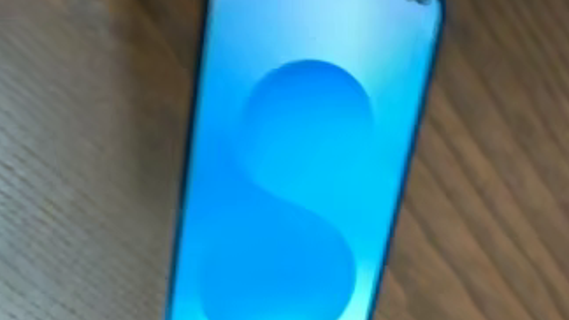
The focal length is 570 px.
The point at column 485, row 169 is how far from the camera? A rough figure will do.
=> About 22 centimeters.
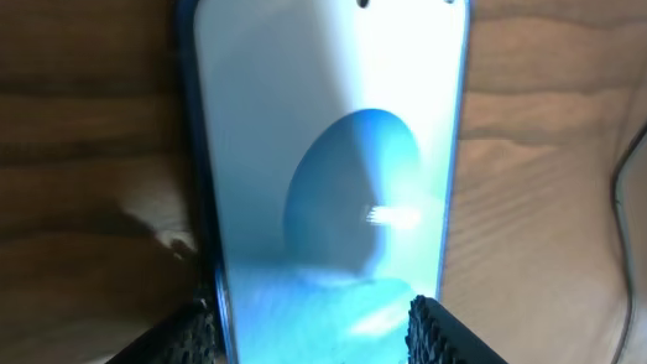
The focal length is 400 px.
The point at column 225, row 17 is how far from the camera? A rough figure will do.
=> About 7 centimeters.
